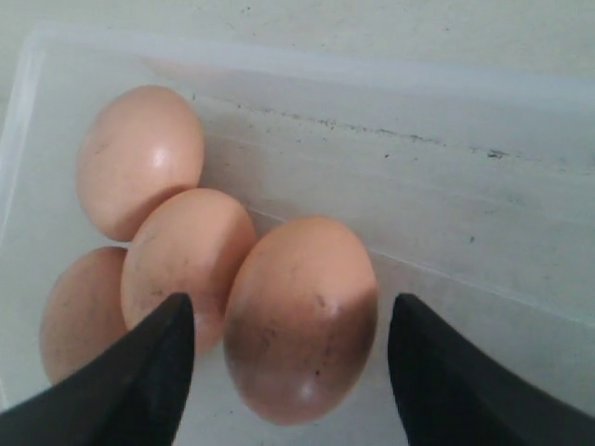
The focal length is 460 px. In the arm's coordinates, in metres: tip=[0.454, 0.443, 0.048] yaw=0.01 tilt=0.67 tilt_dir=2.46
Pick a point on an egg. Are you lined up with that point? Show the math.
Egg: at (302, 317)
Spot straight below the gripper: (293, 325)
Error right in the picture ≈ 0.006 m
Error up in the picture ≈ 0.004 m
Picture right, in the arm's axes = (cos(yaw), sin(yaw)) = (cos(0.01), sin(0.01)) = (1.000, 0.010)
Picture up, in the arm's axes = (-sin(yaw), cos(yaw)) = (-0.010, 1.000)
Move = error right × picture right + error up × picture up = 0.006 × (1.000, 0.010) + 0.004 × (-0.010, 1.000) = (0.006, 0.004) m
Goal = tip + move = (0.454, 0.443) + (0.006, 0.004) = (0.460, 0.447) m
Length of the move = √(0.006² + 0.004²) = 0.007 m
Lined up (within 0.02 m)? 0.007 < 0.02, so yes
